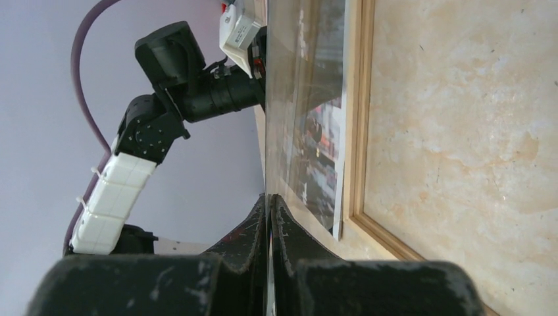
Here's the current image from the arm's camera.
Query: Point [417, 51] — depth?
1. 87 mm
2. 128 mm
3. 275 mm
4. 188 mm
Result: 3
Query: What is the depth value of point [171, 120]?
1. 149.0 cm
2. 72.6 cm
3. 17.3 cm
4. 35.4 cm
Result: 4
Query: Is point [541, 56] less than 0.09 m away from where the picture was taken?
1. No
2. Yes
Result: 1
